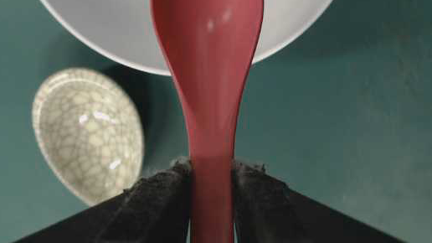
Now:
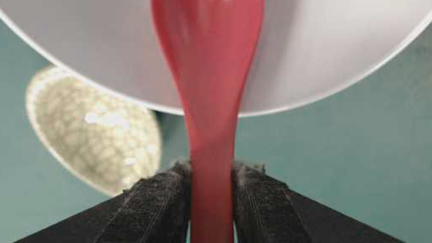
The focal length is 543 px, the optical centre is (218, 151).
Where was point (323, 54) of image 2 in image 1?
[270, 28]
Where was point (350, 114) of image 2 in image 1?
[302, 132]
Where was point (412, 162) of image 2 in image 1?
[359, 181]
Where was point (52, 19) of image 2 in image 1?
out of view
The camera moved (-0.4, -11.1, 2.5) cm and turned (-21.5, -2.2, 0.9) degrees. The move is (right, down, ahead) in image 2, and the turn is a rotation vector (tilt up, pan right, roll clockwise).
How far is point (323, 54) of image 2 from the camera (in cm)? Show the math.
Match in image 1: (270, 28)
Lens distortion: small
With the camera's turn undone = (270, 28) rotated by (21.5, 2.2, -0.9) degrees = (299, -221)
Shift in y = -221 - 54 = -275 px
Pixels from centre = -221 - 151 = -372 px
Depth = (focal length * move down - pixels from centre * move ahead) / shift = (543 * (-11.1) - (-372) * 2.5) / (-275) = (-6027.3 - (-930)) / (-275) = -5097.3 / (-275) = 18.5 cm
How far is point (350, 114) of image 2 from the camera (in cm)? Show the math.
Match in image 1: (302, 132)
Lens distortion: small
With the camera's turn undone = (302, 132) rotated by (21.5, 2.2, -0.9) degrees = (330, -88)
Shift in y = -88 - 114 = -202 px
Pixels from centre = -88 - 151 = -239 px
Depth = (focal length * move down - pixels from centre * move ahead) / shift = (543 * (-11.1) - (-239) * 2.5) / (-202) = (-6027.3 - (-597.5)) / (-202) = -5429.8 / (-202) = 26.9 cm
